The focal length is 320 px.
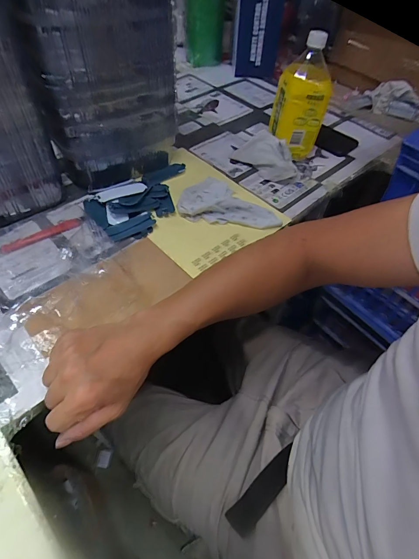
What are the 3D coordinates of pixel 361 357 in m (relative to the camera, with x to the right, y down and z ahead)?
(0.254, 0.131, 0.535)

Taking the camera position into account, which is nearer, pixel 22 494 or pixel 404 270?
pixel 22 494

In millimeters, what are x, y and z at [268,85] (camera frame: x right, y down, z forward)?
(156, -516, 847)

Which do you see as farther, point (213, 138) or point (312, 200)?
point (213, 138)

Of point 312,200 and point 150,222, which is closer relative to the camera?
point 150,222

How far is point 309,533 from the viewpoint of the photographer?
347 mm

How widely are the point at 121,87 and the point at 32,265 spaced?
0.282m

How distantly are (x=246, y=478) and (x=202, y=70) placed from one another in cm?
100.0

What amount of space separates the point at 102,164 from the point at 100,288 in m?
0.235

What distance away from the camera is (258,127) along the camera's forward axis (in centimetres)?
70.8

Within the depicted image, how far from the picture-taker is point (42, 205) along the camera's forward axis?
0.518 m

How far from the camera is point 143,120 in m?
0.506

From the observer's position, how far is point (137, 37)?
1.384 ft

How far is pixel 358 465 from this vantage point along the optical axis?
0.290 m

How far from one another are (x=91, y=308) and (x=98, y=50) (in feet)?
1.082

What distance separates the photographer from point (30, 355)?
0.366m

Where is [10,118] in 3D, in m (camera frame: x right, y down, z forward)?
(-0.253, -0.205, 0.406)

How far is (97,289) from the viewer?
42.1 centimetres

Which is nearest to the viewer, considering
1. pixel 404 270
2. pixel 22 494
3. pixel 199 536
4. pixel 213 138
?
pixel 22 494

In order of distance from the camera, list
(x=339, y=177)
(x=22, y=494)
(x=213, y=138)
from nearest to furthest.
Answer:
(x=22, y=494)
(x=339, y=177)
(x=213, y=138)

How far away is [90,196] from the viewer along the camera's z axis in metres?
0.533

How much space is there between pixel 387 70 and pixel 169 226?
73.7 centimetres

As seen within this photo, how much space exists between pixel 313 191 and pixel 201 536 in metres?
0.570
